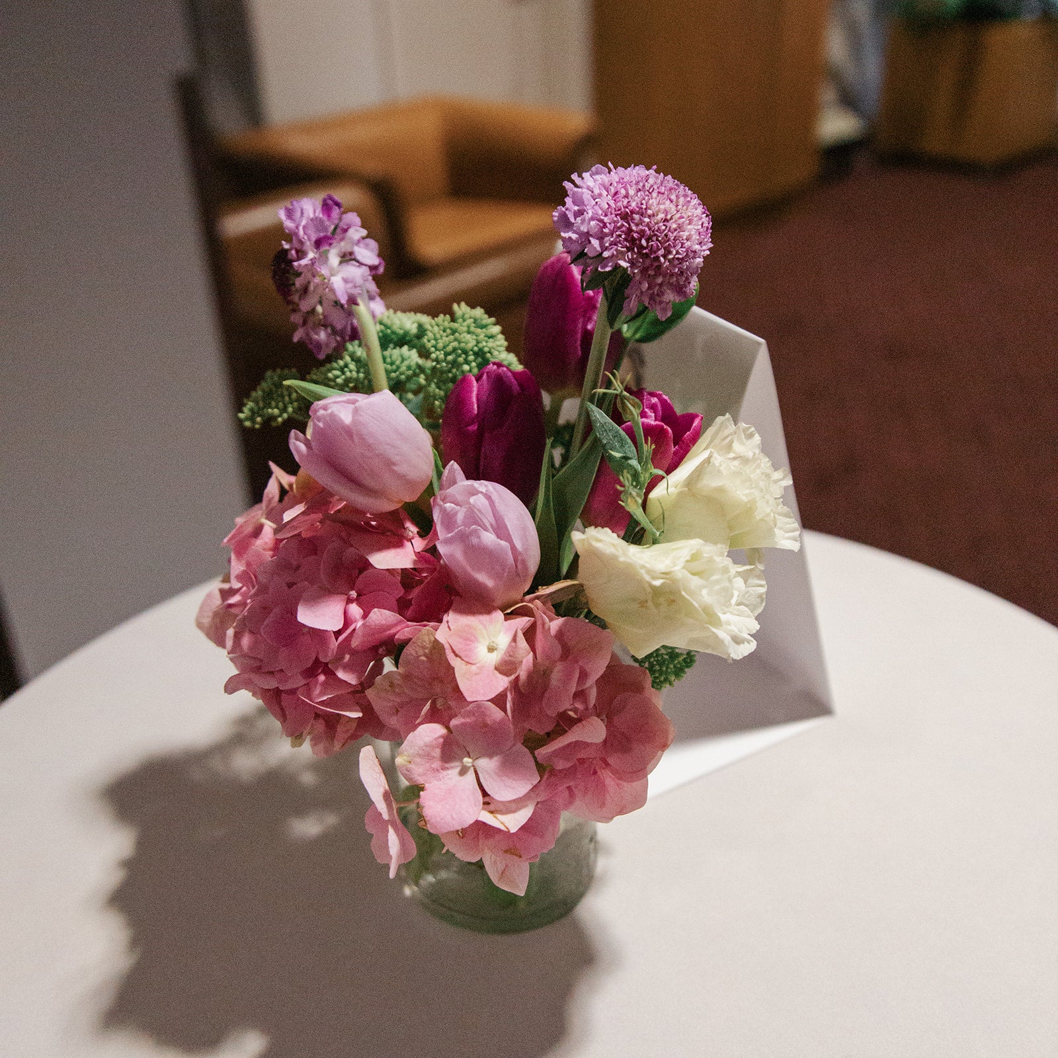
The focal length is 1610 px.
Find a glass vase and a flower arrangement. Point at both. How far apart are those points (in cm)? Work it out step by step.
Glass vase: pixel (474, 883), depth ≈ 69.0 cm
Flower arrangement: pixel (494, 531), depth ≈ 58.3 cm
Difference in the image plane ≈ 15.2 cm
Depth difference = 69.0 − 58.3 = 10.7 cm
Straight-line distance = √(difference in the image plane² + depth difference²) = √(15.2² + 10.7²) = 18.6 cm
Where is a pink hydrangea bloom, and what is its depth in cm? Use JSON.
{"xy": [319, 637], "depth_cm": 60.8}
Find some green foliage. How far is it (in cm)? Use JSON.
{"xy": [402, 360], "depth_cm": 68.0}
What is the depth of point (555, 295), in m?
0.64
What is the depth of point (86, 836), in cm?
74.5
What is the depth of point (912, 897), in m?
0.70
